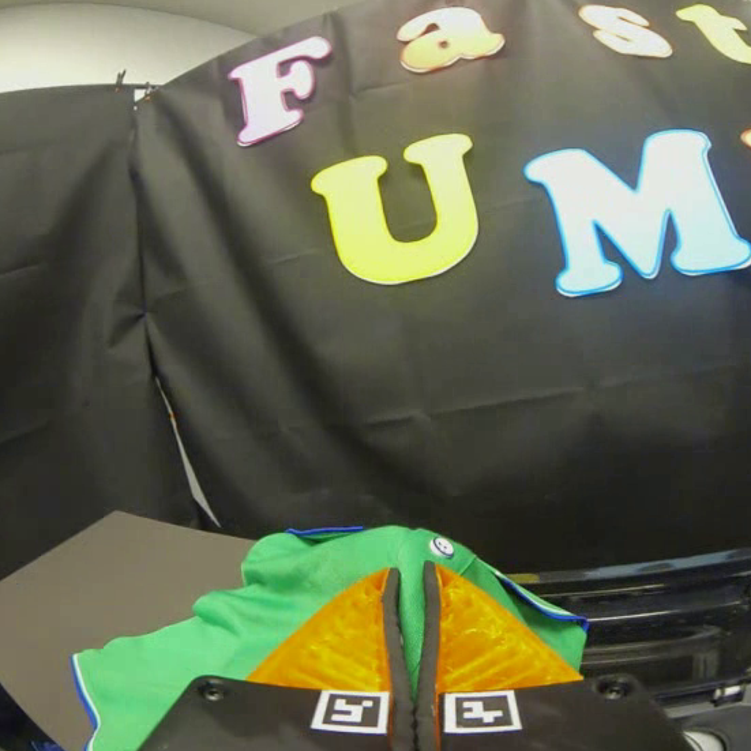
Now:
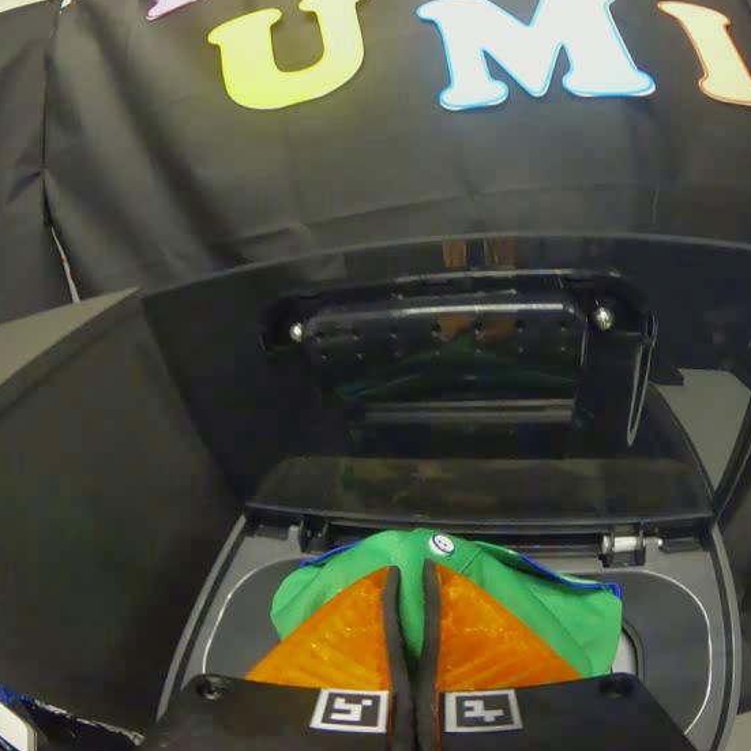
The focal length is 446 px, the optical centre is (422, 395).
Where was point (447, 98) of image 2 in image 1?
[564, 283]
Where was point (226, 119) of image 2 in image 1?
[342, 291]
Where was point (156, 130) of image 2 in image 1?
[266, 294]
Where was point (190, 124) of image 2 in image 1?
[304, 292]
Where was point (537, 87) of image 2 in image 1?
[649, 268]
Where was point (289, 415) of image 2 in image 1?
hidden
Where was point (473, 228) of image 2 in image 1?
[590, 420]
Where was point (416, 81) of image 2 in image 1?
[530, 258]
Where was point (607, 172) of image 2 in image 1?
[711, 352]
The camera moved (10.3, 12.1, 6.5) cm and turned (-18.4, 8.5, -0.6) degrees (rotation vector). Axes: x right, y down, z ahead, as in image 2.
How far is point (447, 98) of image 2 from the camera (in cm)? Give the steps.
In image 1: (564, 283)
Lens distortion: too large to triangulate
Depth ≈ 57.6 cm
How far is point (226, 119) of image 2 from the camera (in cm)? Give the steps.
In image 1: (342, 291)
Lens distortion: too large to triangulate
Depth ≈ 62.8 cm
